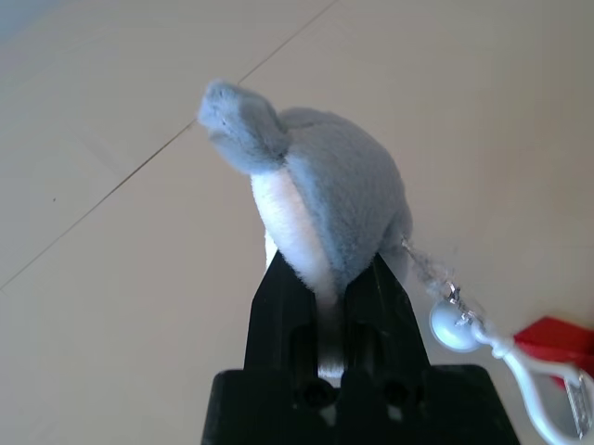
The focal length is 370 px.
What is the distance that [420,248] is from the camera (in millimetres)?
200

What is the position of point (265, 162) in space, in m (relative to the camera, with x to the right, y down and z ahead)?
(-0.008, -0.015, 0.090)

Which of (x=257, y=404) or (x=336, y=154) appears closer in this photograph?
(x=257, y=404)

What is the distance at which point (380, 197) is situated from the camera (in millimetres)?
103

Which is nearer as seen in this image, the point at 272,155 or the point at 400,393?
the point at 400,393

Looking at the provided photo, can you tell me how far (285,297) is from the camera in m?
0.09

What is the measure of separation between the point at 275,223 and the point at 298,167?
15 mm

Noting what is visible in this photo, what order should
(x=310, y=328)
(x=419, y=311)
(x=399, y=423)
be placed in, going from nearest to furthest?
(x=399, y=423)
(x=310, y=328)
(x=419, y=311)

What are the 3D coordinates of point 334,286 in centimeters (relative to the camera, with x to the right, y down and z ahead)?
(0.9, 1.5, 9.1)

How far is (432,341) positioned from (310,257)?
0.12 m

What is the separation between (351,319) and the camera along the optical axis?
0.08 meters

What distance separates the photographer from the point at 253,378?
0.209 feet

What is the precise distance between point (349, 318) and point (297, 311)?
0.01 meters

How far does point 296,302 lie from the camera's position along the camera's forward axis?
85 millimetres

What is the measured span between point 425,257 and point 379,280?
0.11 metres

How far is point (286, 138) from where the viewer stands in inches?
3.62

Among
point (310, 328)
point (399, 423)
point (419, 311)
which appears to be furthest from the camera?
point (419, 311)

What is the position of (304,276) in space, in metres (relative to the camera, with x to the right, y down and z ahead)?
(0.002, 0.013, 0.091)

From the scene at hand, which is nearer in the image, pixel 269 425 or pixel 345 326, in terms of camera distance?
pixel 269 425

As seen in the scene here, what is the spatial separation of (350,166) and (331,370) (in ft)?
0.17

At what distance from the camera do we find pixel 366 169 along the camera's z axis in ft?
0.33

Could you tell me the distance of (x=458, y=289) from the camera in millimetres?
177
